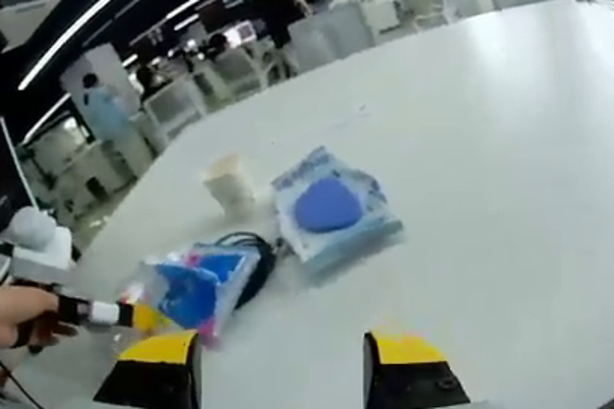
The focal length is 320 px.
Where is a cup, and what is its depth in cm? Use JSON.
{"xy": [229, 185], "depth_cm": 43.8}
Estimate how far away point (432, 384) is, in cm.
6.6
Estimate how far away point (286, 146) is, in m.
0.62
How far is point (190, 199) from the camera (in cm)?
63.3
